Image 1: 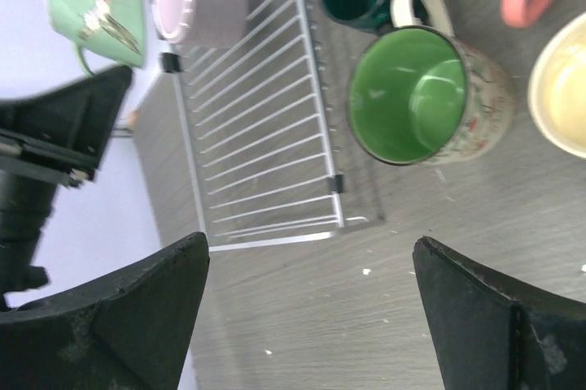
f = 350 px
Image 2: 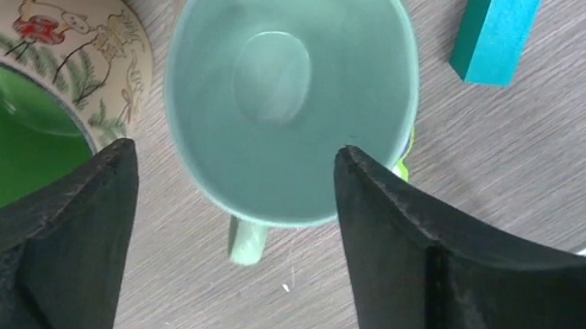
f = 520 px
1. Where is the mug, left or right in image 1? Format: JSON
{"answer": "left"}
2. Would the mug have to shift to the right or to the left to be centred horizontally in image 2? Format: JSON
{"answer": "right"}
